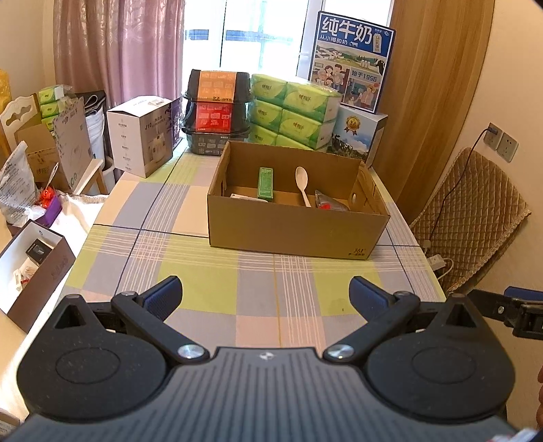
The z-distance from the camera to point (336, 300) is 17.6 inches.
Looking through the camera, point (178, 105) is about 26.8 inches away.
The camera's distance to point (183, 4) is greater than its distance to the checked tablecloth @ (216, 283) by 21.9 inches.
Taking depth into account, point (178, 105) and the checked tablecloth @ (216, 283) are 21.6 inches apart.
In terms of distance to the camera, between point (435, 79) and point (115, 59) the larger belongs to point (115, 59).
